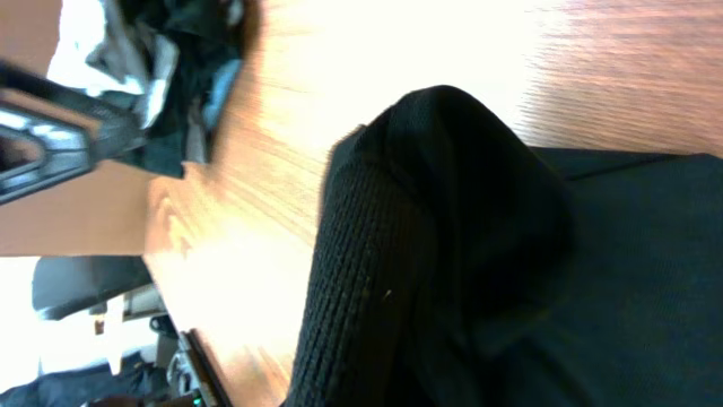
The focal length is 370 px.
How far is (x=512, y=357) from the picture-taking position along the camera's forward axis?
0.167 meters

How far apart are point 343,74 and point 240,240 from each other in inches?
9.89

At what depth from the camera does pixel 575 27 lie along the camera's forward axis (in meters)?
0.165

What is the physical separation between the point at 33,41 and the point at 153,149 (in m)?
0.433

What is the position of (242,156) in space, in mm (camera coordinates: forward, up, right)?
(438, 55, -138)

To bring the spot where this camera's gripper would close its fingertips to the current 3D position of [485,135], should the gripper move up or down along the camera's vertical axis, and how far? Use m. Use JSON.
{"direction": "up", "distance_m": 0.055}

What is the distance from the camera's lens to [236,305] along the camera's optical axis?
45.3 cm

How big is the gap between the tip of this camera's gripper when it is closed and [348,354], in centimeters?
3.8

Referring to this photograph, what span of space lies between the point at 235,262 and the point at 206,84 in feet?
0.735

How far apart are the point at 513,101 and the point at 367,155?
13.8 centimetres

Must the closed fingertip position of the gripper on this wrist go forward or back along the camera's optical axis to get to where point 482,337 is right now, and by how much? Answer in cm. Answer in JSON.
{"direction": "forward", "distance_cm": 6.7}

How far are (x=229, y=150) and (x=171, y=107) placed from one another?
86mm

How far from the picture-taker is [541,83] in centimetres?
17.6

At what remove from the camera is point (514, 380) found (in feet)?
0.547

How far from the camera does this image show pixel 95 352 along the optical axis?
2.594 m

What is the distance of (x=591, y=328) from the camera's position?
15.1 centimetres

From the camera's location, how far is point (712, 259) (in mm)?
124

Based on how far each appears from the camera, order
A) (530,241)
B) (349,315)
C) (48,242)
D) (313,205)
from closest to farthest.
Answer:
(349,315) → (530,241) → (313,205) → (48,242)

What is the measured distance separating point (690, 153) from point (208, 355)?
1.904 feet

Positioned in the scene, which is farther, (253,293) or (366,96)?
(253,293)

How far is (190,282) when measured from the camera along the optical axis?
0.597 m

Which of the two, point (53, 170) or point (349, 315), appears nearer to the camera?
point (349, 315)

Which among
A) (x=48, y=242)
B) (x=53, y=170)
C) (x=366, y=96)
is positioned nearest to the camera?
(x=53, y=170)

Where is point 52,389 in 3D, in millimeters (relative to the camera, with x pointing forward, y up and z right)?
(2385, -1228, -2005)

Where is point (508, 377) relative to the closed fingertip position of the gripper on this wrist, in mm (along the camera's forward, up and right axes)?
(73, -46, 70)

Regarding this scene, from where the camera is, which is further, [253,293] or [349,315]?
[253,293]

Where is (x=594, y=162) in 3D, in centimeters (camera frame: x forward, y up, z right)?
(15.5, 1.7, 10.1)
